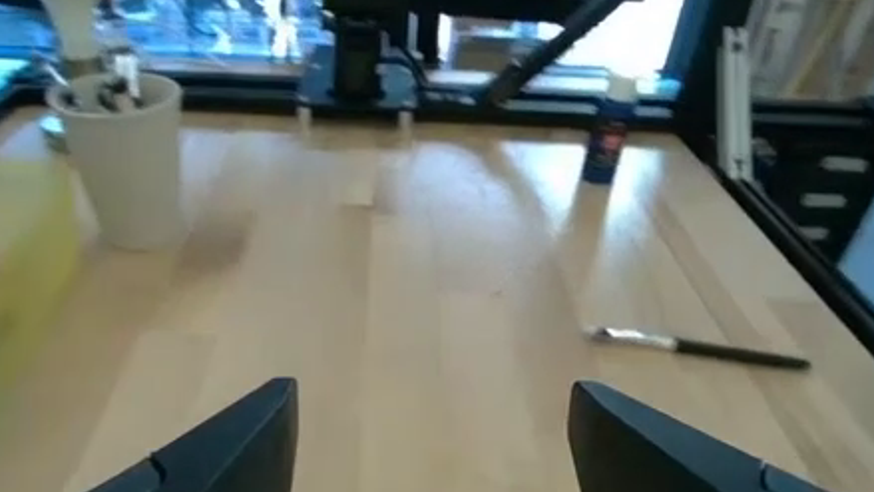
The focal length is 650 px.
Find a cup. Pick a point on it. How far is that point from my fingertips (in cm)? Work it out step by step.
Where the fingertips would meet: at (432, 407), depth ≈ 11.0 cm
Cup: at (120, 142), depth ≈ 41.5 cm
Ahead = object depth - fingertip depth = 41.5 - 11.0 = 30.5 cm
Right of the fingertips ≈ -17.3 cm
Down from the fingertips ≈ -11.8 cm
Distance = √(ahead² + right² + down²) = √(30.5² + (-17.3)² + (-11.8)²) = 37.0 cm
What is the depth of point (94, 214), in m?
0.47
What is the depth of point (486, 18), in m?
1.04
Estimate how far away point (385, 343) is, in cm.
40.3
